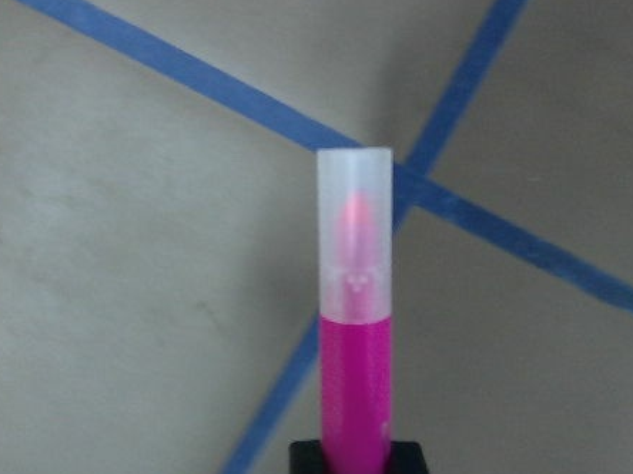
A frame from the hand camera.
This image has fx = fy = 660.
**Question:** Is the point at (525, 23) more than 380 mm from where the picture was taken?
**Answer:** no

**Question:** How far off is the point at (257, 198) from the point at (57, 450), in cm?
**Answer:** My estimate is 12.7 cm.

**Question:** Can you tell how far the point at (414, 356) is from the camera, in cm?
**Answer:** Depth: 25.3 cm.

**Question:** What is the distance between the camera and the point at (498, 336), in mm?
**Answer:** Estimated at 253 mm.

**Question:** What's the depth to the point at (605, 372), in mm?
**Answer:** 259 mm from the camera.

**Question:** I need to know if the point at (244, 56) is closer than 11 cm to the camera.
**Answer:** no

